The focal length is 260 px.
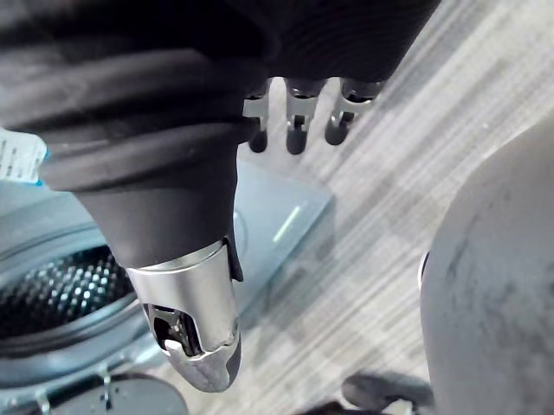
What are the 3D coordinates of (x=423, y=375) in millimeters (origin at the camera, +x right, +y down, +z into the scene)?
(294, 306, 499)

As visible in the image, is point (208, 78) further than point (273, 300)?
No

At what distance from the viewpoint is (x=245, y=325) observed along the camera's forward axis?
0.734m

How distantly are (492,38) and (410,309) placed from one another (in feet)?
1.716

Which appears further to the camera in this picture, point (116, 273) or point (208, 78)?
point (116, 273)

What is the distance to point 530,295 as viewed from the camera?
119mm

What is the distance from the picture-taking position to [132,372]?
48.9cm

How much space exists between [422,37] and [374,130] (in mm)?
196

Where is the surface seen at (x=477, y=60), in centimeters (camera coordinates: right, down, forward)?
(37.8, -28.5, 47.2)

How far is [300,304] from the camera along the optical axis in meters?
0.645

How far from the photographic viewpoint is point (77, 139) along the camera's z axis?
0.040 meters

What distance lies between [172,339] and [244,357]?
2.509ft

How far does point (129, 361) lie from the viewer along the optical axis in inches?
18.50

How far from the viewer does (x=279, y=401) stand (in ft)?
2.190

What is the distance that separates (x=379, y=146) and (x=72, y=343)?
669 mm

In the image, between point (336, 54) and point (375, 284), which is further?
point (375, 284)

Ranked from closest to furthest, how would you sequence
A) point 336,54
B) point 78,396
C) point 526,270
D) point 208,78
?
1. point 208,78
2. point 336,54
3. point 526,270
4. point 78,396

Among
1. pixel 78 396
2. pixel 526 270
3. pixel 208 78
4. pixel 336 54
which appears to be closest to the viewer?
pixel 208 78

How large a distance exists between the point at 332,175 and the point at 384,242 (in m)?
0.189

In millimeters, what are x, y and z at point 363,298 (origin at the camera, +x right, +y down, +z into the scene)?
(201, 178, 565)

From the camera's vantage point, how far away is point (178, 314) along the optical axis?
6.2 centimetres

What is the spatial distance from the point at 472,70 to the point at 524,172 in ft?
1.489

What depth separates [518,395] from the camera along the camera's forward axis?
0.118 metres
